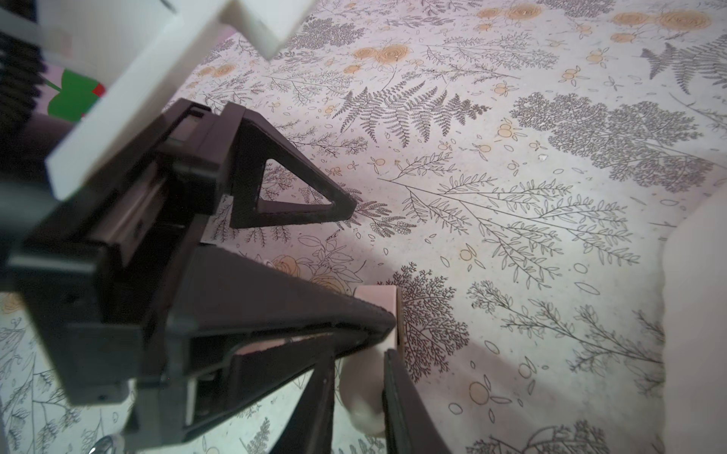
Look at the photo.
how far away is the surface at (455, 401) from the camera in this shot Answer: 5.0 inches
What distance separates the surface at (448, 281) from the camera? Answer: 6.3 inches
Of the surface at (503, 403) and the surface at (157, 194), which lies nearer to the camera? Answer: The surface at (157, 194)
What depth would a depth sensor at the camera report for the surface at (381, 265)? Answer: 6.9 inches
